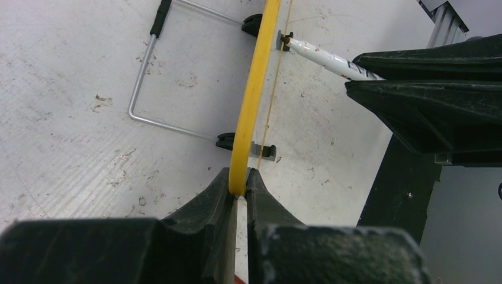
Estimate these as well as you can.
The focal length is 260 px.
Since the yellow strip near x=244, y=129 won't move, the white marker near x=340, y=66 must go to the left in the image to meet it.
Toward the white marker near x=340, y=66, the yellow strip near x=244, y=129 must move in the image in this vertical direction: up.
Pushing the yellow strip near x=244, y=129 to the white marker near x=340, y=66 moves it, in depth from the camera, farther
